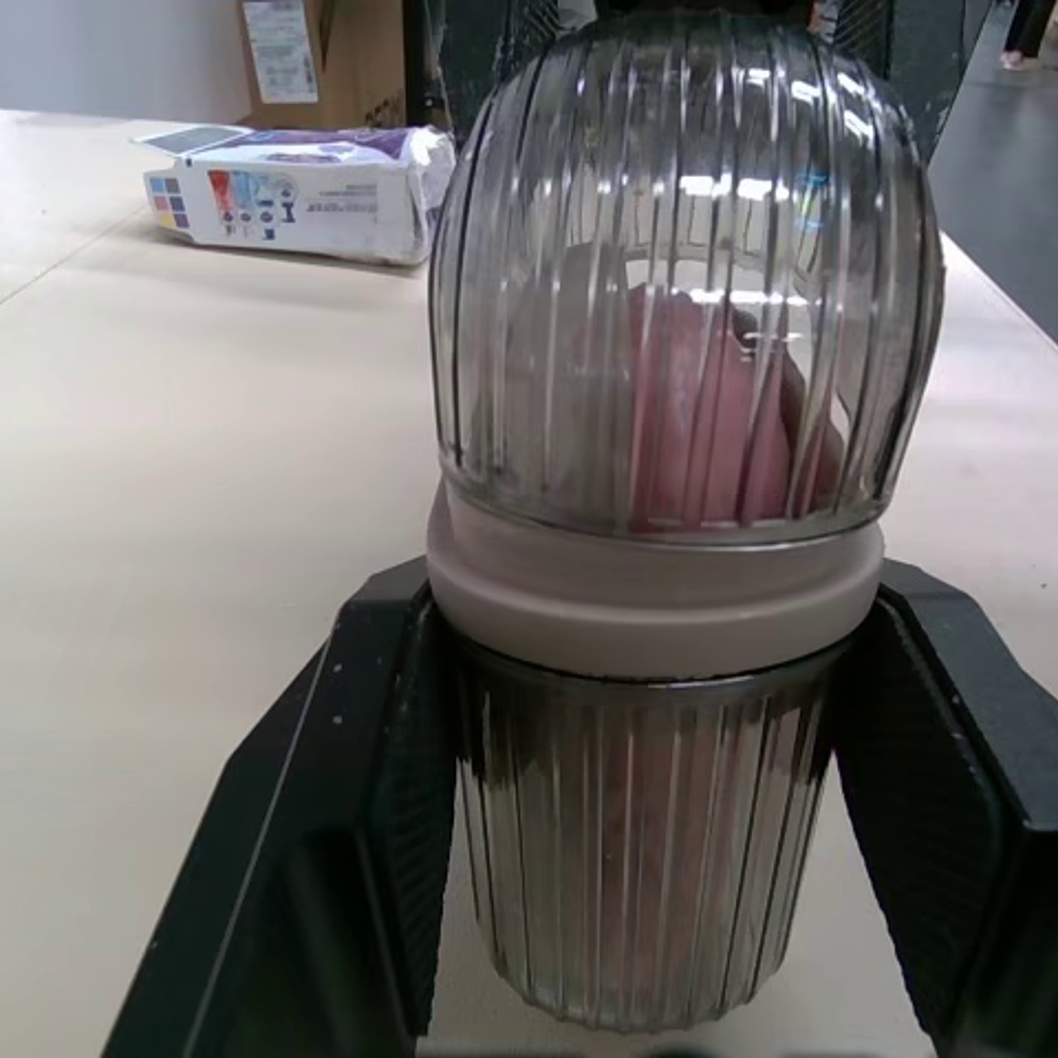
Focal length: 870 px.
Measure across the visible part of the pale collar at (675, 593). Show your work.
Physical span: about 3.7 cm
Endpoints: (427, 568), (864, 613)
Apparent span = sqrt((864 - 427)^2 + (613 - 568)^2) = 439 px
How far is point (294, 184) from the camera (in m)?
0.325
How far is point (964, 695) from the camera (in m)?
0.063
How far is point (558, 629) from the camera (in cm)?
6.8
